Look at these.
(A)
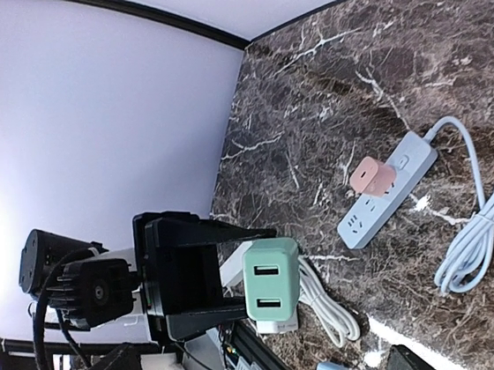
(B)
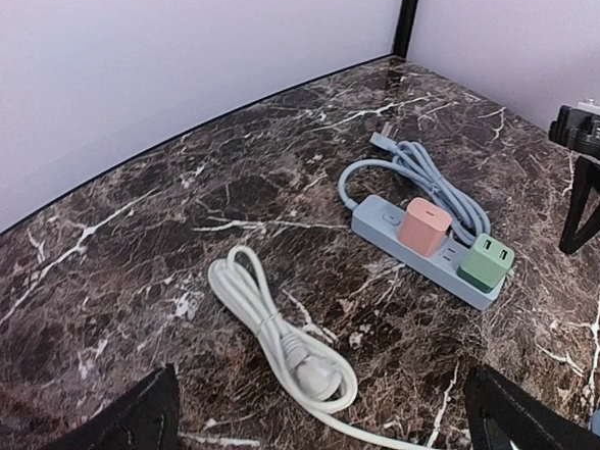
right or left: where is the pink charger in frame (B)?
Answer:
Right
